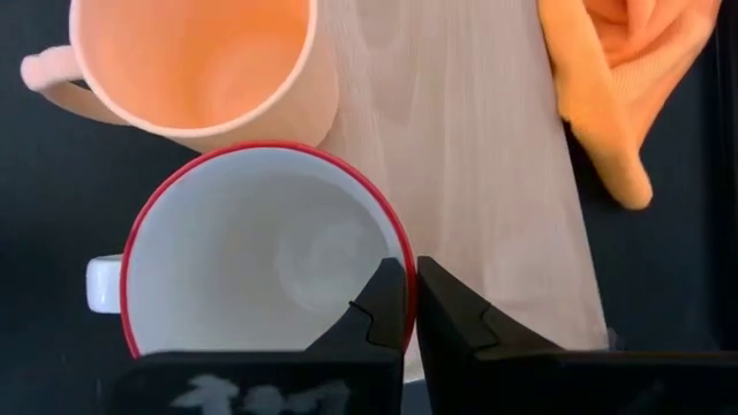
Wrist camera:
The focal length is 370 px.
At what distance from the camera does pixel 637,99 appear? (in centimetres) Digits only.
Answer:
22
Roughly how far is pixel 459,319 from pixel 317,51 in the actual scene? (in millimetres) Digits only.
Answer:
108
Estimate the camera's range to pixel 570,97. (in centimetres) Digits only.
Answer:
20
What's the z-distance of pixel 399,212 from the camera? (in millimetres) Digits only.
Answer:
213
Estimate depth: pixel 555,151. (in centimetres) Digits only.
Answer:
21
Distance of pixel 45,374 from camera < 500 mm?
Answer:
yes
